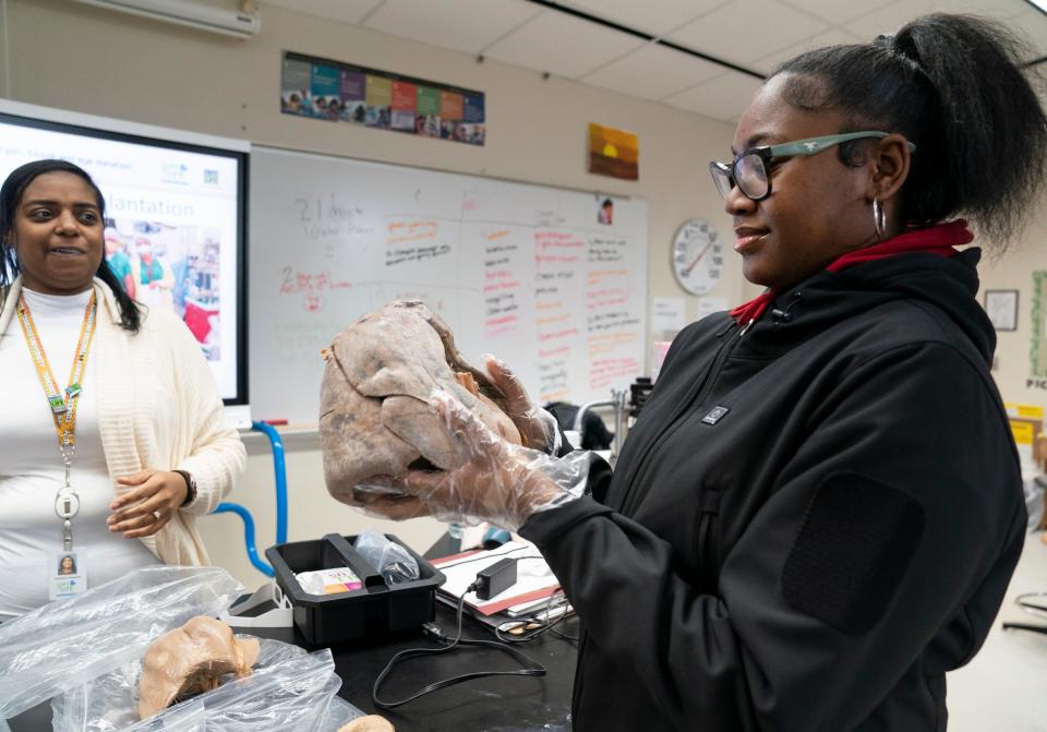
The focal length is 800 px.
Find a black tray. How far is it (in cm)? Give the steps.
Pixel: (354, 603)
Edge pixels: (276, 575), (435, 608)
Size in pixels = √((435 − 276)² + (608 − 575)²) = 162 px
Real size ≈ 19.3 cm
Distance = focal length × real size / size in pixels = 800 × 19.3 / 162 = 95.3 cm
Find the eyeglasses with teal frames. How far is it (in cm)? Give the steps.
Pixel: (761, 158)
Edge pixels: (713, 180), (912, 143)
Size in pixels = √((912 − 713)² + (180 − 143)²) = 202 px
Real size ≈ 15.9 cm
Distance = focal length × real size / size in pixels = 800 × 15.9 / 202 = 63.0 cm
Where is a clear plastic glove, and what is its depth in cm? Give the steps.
Pixel: (479, 478)
Edge pixels: (357, 487), (588, 469)
Size in pixels = √((588 − 357)² + (487 − 469)²) = 232 px
Real size ≈ 17.6 cm
Distance = focal length × real size / size in pixels = 800 × 17.6 / 232 = 60.7 cm
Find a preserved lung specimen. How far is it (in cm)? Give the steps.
Pixel: (396, 398)
Edge pixels: (326, 479), (450, 333)
Size in pixels = √((450 − 326)² + (479 − 333)²) = 192 px
Real size ≈ 15.4 cm
Distance = focal length × real size / size in pixels = 800 × 15.4 / 192 = 64.2 cm
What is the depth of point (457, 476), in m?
0.607
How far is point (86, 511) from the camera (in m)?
1.132
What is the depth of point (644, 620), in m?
0.547
